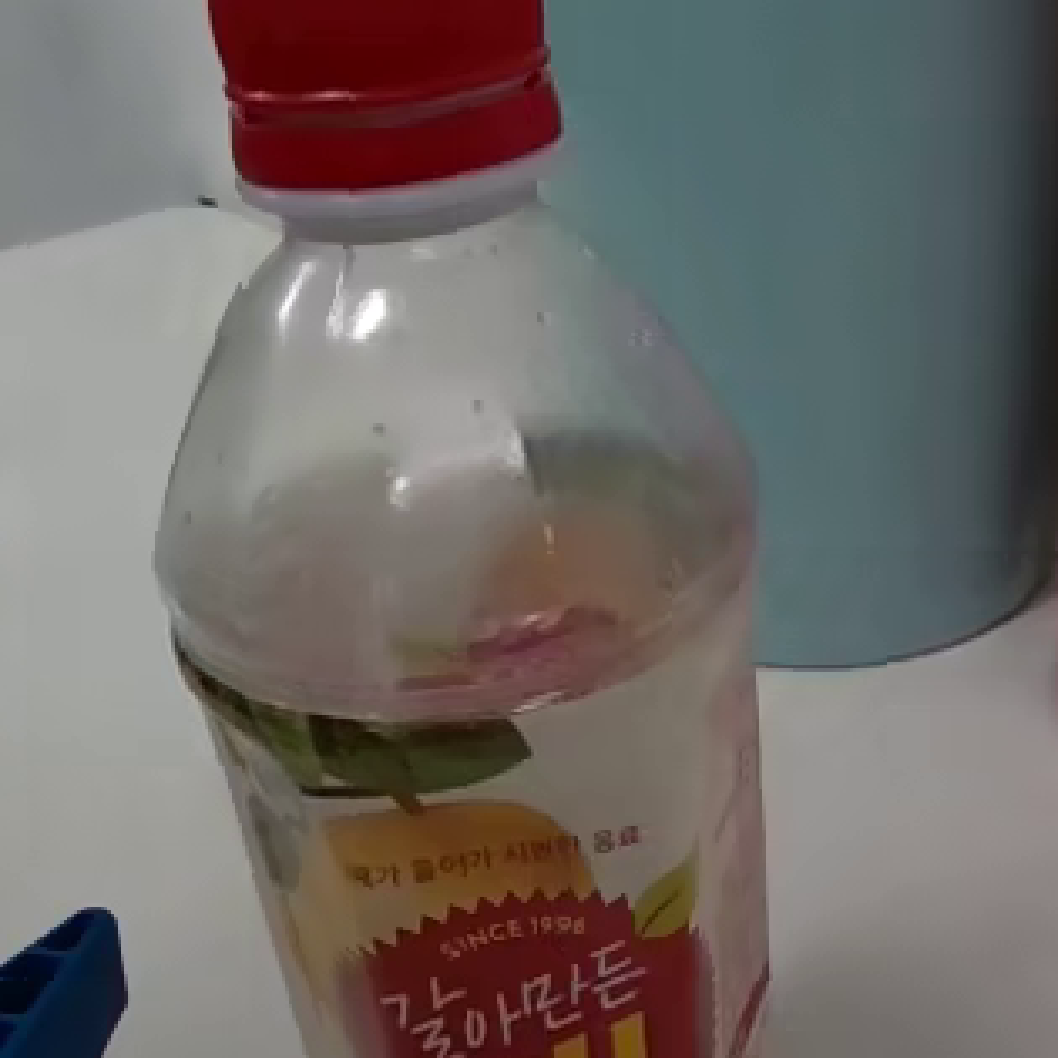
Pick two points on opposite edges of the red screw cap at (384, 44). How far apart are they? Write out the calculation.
Actual size ≈ 2.9 cm
Edge pixels: (222, 68), (541, 22)
Size in pixels = √((541 - 222)² + (68 - 22)²) = 322 px
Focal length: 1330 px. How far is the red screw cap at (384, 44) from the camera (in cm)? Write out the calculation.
Distance from the camera = focal length × actual size / size in pixels = 1330 × 2.9 / 322 = 12.0 cm
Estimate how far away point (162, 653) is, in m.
0.399
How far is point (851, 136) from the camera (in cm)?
28.4
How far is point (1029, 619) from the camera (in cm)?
37.4
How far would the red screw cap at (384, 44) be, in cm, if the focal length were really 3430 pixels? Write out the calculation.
Distance from the camera = focal length × actual size / size in pixels = 3430 × 2.9 / 322 = 30.9 cm
